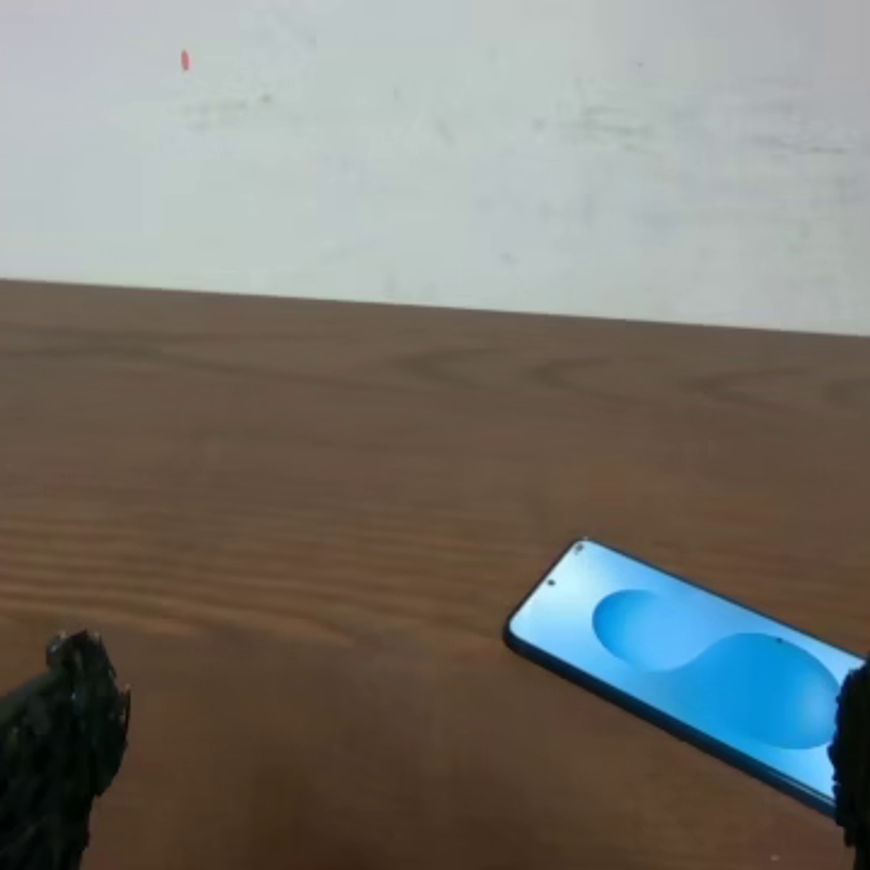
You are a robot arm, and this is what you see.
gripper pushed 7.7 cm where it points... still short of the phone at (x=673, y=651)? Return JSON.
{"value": true}
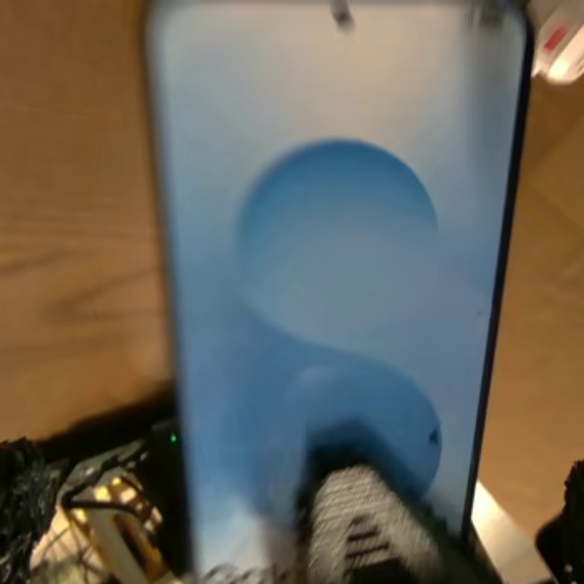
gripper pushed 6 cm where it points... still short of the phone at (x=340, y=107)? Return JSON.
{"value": false}
